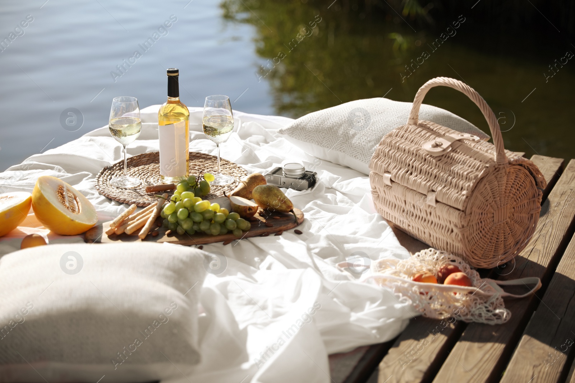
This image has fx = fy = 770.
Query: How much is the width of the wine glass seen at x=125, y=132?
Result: approximately 0.07 m
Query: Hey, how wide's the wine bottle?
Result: approximately 0.07 m
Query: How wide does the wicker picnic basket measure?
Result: approximately 0.37 m
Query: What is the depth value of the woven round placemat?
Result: approximately 1.93 m
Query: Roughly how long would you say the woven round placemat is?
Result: approximately 0.38 m
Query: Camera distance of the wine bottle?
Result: approximately 1.81 m
